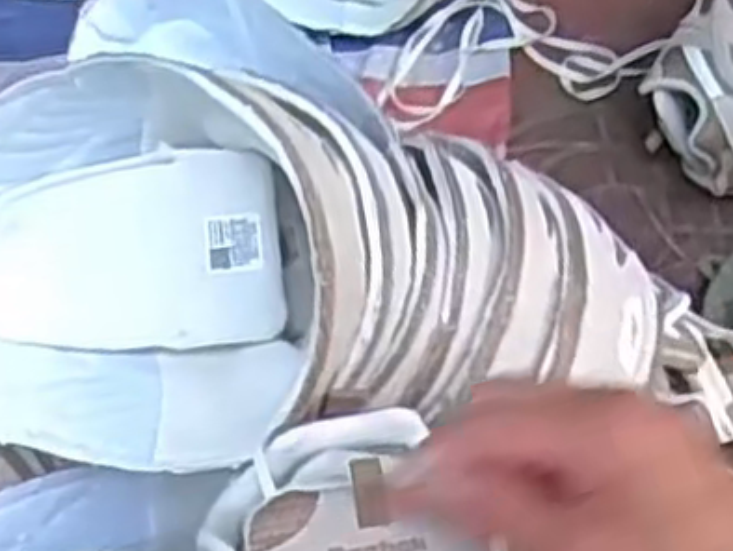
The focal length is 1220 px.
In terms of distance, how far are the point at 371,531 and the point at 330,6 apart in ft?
2.27

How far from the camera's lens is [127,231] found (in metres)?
0.54

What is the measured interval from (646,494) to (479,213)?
221 mm

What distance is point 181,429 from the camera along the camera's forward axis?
516 millimetres

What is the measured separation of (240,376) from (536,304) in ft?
0.45

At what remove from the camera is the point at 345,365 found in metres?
0.50

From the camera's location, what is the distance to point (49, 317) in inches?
21.07

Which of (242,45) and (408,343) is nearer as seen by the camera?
(408,343)

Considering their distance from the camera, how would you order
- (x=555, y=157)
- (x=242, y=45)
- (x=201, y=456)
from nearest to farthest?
1. (x=201, y=456)
2. (x=242, y=45)
3. (x=555, y=157)

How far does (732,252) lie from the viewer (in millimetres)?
976

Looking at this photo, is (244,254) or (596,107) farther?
(596,107)

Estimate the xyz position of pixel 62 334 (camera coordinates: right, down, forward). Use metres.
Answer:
(-0.135, 0.026, 0.537)

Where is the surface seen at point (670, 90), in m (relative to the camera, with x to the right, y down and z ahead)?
(0.234, -0.142, 0.948)

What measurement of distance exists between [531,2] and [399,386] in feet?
2.11

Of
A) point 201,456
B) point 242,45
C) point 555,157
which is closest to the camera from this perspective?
point 201,456

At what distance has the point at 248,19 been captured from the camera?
1.920ft

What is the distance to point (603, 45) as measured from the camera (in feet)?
3.51

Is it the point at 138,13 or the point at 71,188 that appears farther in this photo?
the point at 138,13

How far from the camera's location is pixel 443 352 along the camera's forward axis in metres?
0.54

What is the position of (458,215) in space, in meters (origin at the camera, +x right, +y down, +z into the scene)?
(0.042, -0.027, 0.556)

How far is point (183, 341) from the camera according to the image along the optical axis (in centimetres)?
54.2

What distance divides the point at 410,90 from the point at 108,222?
0.53 metres

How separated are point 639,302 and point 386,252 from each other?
15.4 centimetres
